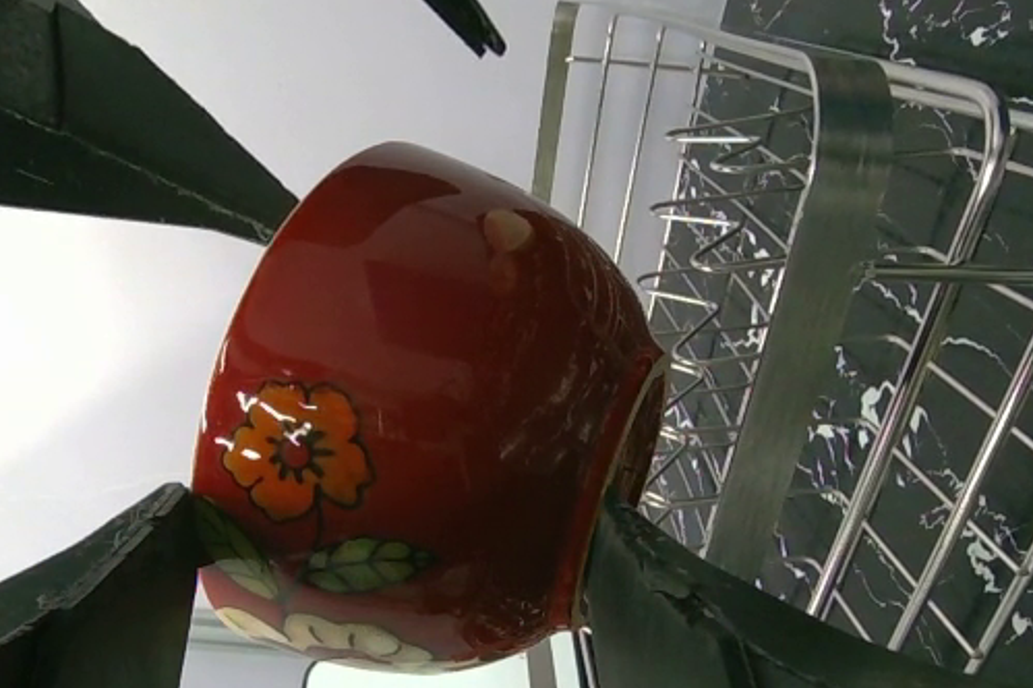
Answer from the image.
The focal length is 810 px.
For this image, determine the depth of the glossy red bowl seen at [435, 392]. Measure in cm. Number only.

12.7

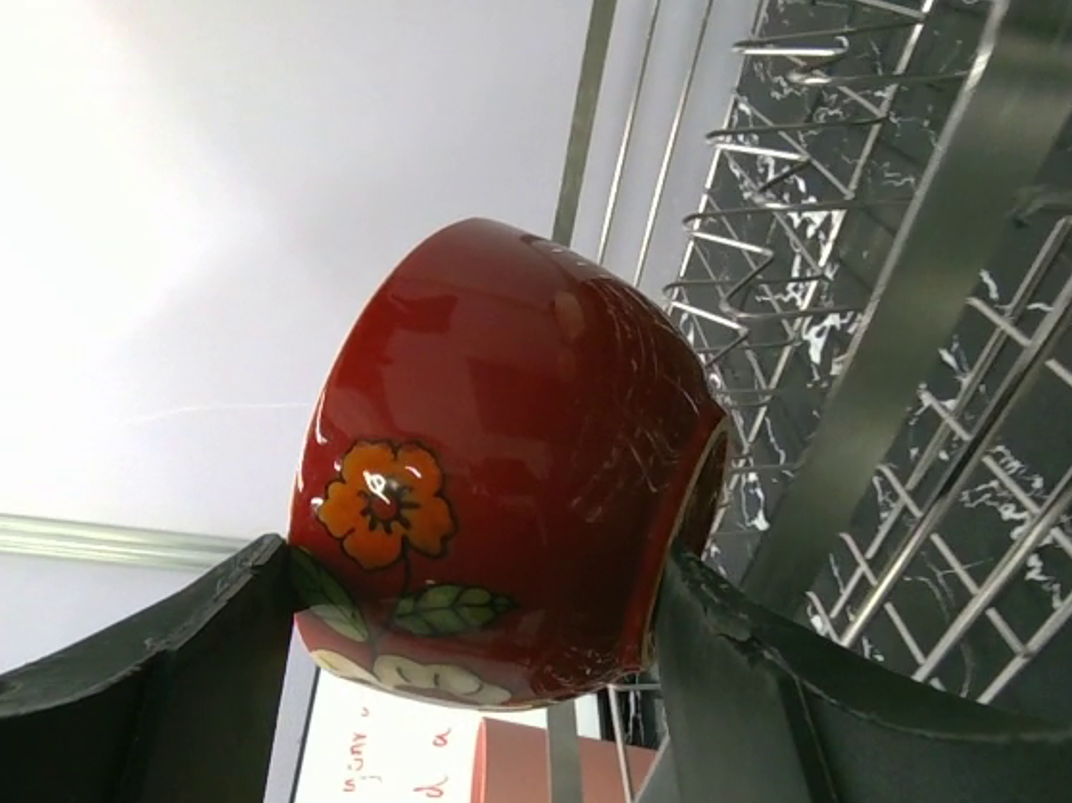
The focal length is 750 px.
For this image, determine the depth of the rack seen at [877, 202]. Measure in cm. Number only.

31.6

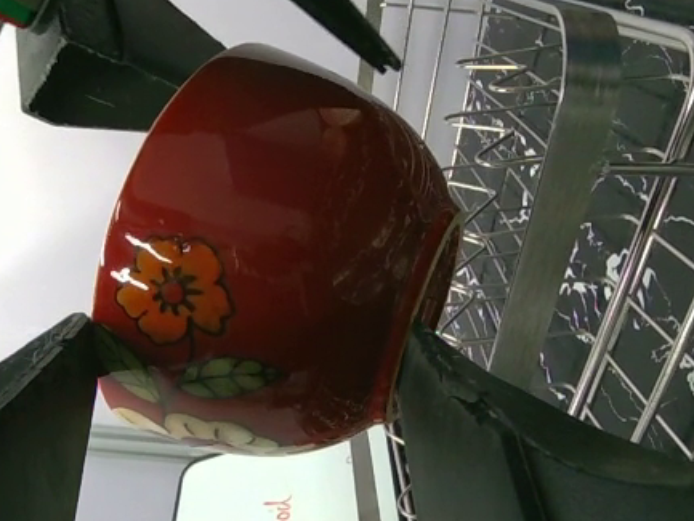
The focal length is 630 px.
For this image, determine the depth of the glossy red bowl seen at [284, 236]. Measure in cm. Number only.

12.7

